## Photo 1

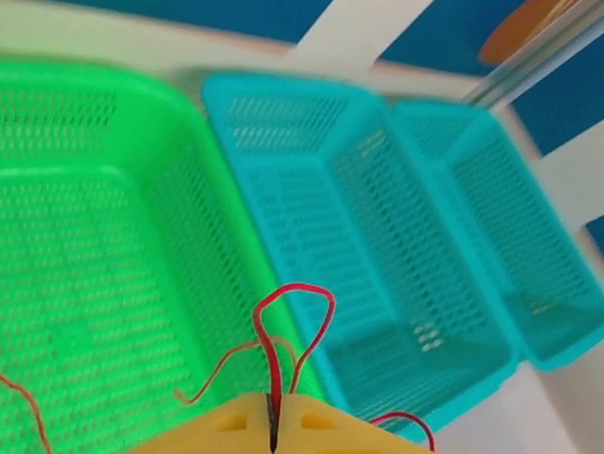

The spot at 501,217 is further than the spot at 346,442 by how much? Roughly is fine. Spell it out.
seventy-two centimetres
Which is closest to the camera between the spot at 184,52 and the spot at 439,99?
the spot at 184,52
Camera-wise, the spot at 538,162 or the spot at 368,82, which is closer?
the spot at 368,82
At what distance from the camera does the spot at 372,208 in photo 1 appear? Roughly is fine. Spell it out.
sixty-three centimetres
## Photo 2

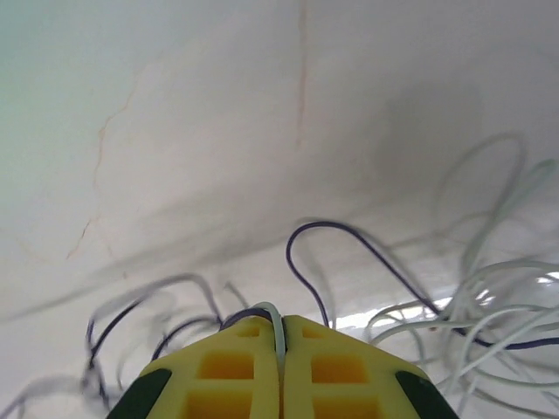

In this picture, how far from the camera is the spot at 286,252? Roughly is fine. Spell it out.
fourteen centimetres
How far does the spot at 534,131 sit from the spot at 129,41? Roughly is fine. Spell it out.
sixteen centimetres
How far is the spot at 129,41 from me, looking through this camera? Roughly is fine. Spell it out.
fifteen centimetres
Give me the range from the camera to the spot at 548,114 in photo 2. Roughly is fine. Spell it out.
ten centimetres
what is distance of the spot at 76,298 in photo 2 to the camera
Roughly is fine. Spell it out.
twenty-one centimetres
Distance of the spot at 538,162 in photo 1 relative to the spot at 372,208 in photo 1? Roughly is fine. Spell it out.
thirty-one centimetres
